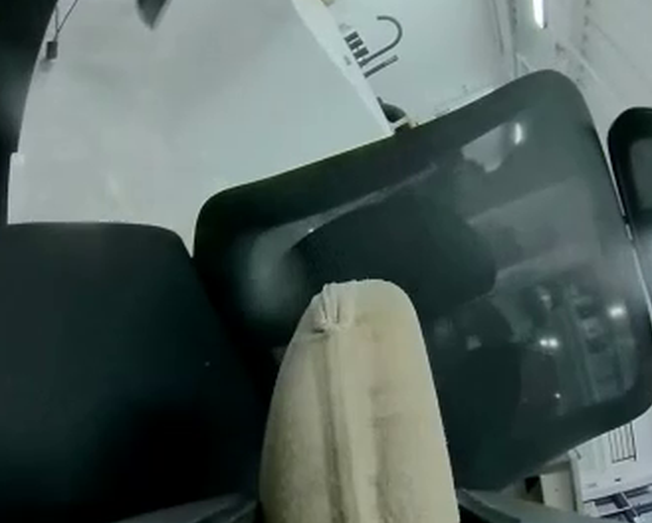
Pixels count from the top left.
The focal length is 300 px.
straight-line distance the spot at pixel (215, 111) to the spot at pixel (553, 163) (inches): 37.1
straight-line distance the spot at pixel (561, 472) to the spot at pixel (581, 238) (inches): 15.0
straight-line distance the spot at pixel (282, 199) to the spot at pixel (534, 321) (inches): 13.0
